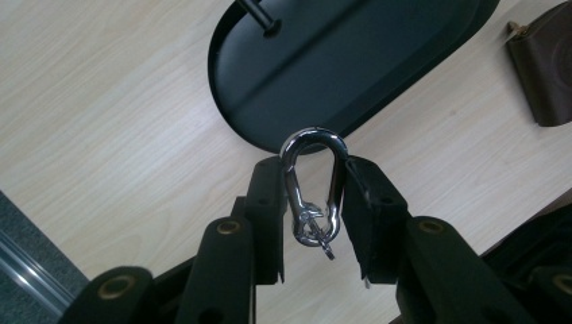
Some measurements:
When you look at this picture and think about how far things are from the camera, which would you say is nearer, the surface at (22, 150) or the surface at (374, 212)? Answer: surface at (374, 212)
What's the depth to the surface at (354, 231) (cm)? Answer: 9.2
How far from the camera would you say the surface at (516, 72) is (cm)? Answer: 29.9
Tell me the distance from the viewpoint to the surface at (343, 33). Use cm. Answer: 28.1
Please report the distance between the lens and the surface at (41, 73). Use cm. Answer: 27.1
